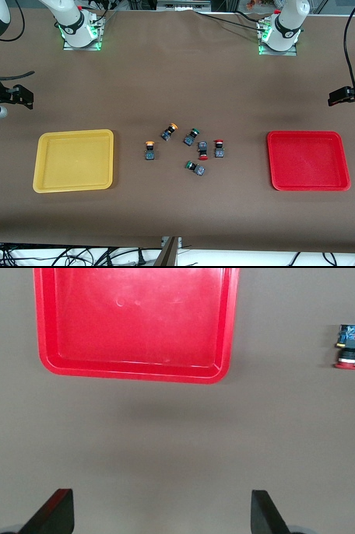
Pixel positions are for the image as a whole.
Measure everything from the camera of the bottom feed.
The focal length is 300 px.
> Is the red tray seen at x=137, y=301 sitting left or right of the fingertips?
Left.
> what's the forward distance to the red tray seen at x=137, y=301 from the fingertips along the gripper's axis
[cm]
37.8 cm.
